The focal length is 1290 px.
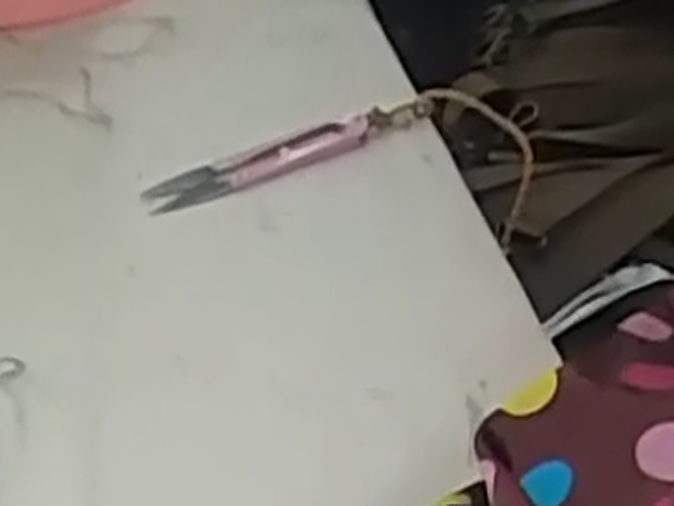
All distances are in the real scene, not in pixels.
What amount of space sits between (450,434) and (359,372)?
47 millimetres

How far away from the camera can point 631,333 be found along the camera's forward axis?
35.9 centimetres

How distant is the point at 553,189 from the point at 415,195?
0.357 meters

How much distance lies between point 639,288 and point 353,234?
1.177ft

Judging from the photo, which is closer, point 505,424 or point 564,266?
point 505,424

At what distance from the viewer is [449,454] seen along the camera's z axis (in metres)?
0.409

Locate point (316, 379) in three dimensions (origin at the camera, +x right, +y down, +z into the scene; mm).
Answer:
(-7, 45, 454)

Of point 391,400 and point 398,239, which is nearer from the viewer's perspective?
point 391,400

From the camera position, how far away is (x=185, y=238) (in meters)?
0.523

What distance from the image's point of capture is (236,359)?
0.466 m

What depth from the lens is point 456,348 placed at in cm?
45.4

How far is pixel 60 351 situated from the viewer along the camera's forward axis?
465 mm

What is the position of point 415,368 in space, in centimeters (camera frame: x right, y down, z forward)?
(2.7, 4.0, 44.8)

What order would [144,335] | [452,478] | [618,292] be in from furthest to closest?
[618,292]
[144,335]
[452,478]

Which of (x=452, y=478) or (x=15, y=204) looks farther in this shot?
(x=15, y=204)

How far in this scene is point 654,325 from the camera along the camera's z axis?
0.363m

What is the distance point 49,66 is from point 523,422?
39.2 cm

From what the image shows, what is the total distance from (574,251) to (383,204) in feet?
1.089

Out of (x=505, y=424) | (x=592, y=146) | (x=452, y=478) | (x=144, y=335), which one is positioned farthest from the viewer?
(x=592, y=146)

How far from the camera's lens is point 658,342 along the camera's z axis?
0.354 meters

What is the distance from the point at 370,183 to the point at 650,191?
0.383 metres

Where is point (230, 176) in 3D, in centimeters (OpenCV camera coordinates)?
(-4.6, -3.3, 55.1)

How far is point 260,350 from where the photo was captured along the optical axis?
0.467 meters
